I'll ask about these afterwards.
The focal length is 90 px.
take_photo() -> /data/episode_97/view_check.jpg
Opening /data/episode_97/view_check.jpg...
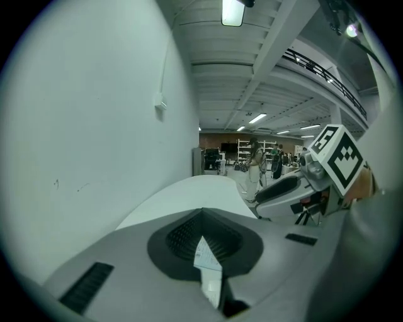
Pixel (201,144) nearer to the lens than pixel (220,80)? no
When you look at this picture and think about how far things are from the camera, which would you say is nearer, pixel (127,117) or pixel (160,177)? pixel (127,117)
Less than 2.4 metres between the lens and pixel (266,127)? no
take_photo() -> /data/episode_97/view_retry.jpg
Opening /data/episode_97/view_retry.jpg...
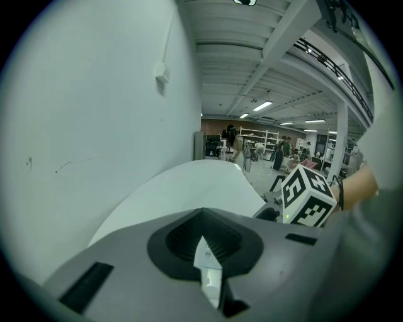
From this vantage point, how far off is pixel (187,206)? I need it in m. approximately 0.31 metres
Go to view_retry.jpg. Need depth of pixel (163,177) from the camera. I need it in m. approximately 0.50 metres
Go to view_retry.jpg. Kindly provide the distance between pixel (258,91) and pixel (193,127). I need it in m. approximately 2.83 metres
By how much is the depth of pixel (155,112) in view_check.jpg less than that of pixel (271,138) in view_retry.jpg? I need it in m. 3.32 metres
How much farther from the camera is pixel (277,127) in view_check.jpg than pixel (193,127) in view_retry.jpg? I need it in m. 2.59 metres
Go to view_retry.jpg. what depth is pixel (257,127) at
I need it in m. approximately 4.10 metres
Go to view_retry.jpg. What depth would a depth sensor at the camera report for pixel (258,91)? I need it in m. approximately 2.40 metres
